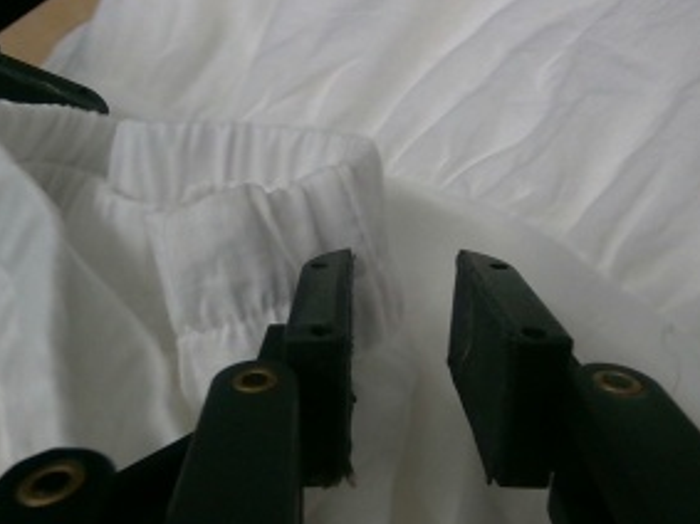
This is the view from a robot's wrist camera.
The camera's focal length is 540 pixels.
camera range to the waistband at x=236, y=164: 18cm
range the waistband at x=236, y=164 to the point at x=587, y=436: 14cm
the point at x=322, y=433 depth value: 8cm
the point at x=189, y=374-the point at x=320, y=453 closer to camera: the point at x=320, y=453
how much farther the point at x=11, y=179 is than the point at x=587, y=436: 9cm
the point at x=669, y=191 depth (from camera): 17cm
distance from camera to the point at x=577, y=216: 17cm
